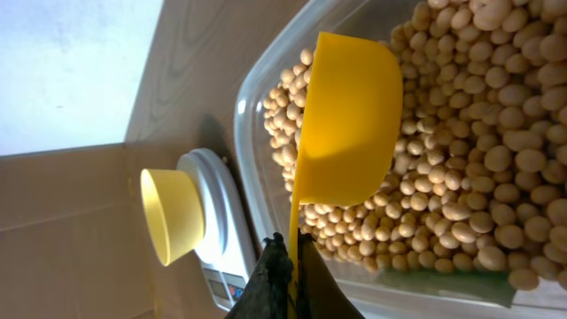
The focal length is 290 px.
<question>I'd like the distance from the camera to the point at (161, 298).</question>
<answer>Its depth is about 89.9 centimetres.</answer>
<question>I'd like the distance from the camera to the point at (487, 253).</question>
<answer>Its depth is about 8.6 centimetres.</answer>
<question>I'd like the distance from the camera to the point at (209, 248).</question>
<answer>Its depth is about 34.1 centimetres.</answer>
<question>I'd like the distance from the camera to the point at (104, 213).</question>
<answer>Its depth is about 98.5 centimetres.</answer>
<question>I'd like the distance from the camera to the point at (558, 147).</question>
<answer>Its depth is about 7.6 centimetres.</answer>
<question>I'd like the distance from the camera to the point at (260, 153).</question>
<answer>Its depth is about 16.6 centimetres.</answer>
